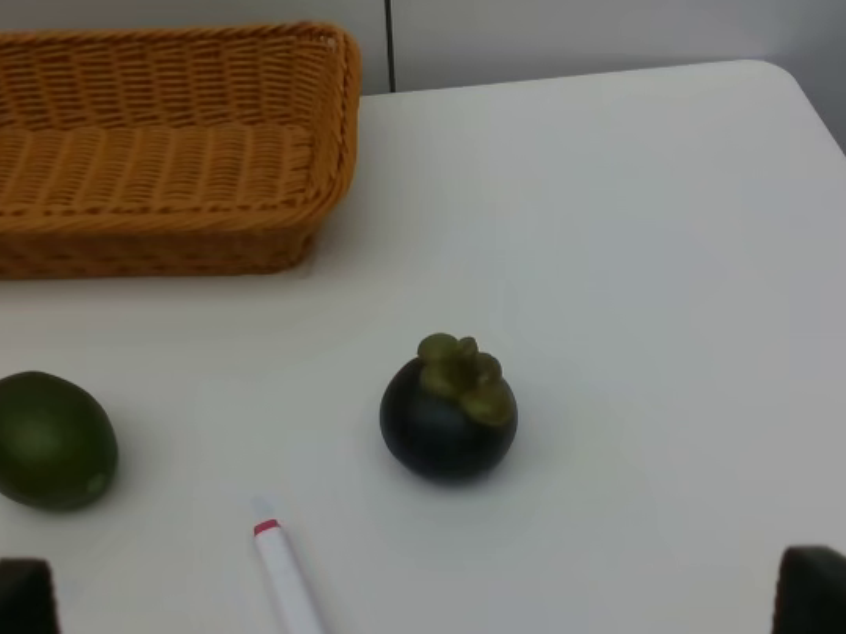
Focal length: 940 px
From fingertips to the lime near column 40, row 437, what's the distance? Distance from the claw tips to the lime near column 40, row 437 is estimated at 32.4 centimeters.
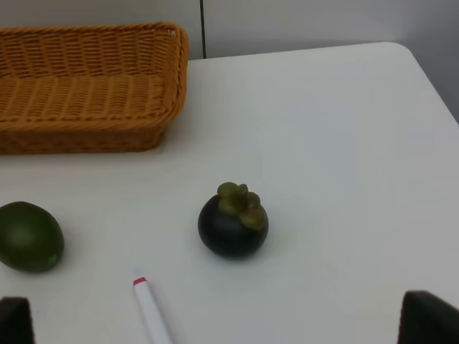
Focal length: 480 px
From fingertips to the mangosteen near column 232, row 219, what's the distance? Distance from the claw tips to the mangosteen near column 232, row 219 is estimated at 28.5 centimeters.
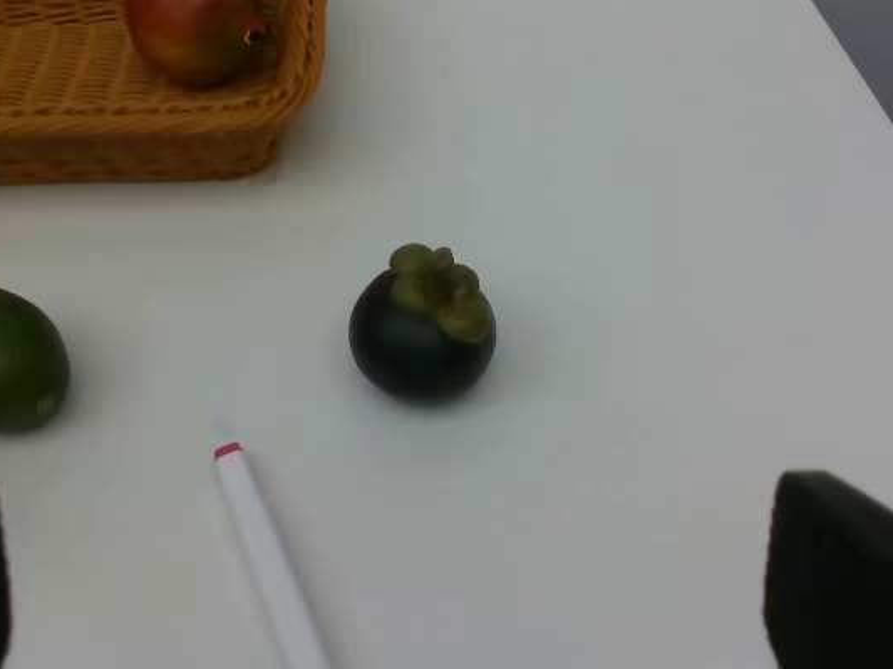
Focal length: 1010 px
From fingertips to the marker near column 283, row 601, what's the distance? Distance from the claw tips to the marker near column 283, row 601 is estimated at 26.5 centimeters.
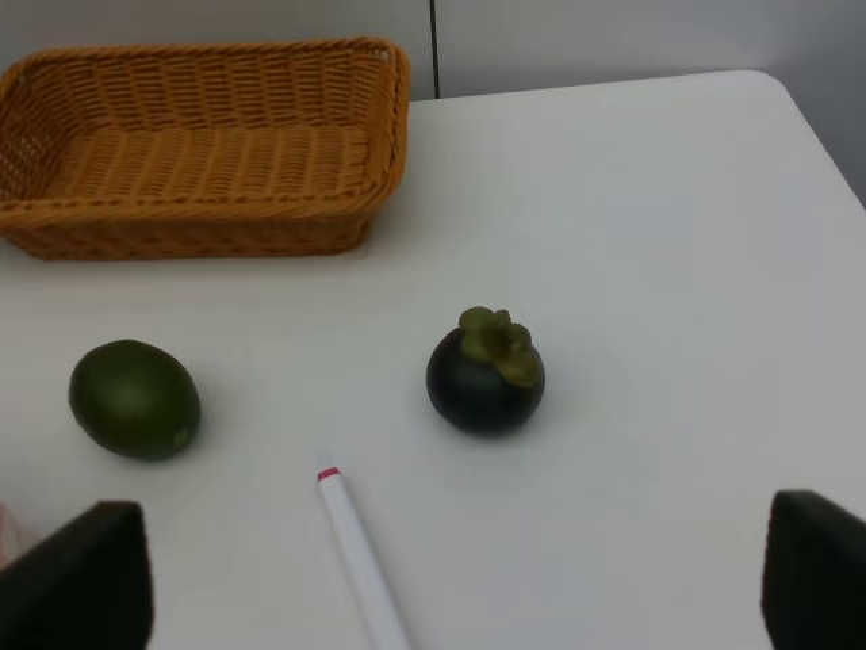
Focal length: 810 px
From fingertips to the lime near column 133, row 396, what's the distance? Distance from the claw tips to the lime near column 133, row 396 is estimated at 32.4 centimeters.
